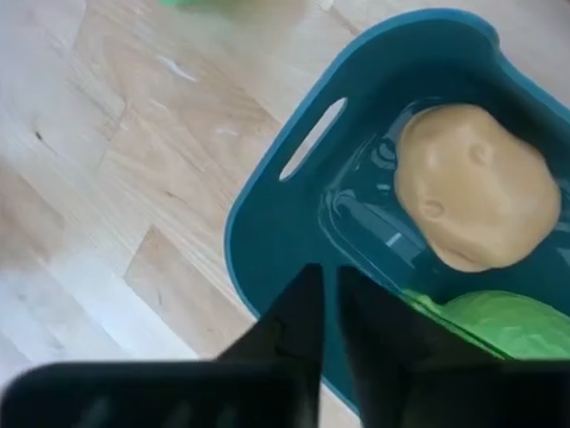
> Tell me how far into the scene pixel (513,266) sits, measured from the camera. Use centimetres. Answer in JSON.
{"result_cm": 14.6}
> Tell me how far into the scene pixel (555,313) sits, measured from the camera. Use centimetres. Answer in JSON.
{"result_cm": 12.5}
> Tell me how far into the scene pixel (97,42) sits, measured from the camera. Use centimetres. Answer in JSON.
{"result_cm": 20.5}
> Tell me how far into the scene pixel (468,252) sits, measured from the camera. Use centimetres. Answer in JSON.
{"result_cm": 12.3}
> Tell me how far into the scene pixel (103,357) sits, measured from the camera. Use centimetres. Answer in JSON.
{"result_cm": 27.4}
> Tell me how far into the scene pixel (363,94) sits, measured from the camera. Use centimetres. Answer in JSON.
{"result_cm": 13.5}
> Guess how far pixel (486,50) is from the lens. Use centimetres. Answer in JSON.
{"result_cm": 10.0}
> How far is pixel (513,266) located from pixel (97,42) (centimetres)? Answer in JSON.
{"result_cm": 22.6}
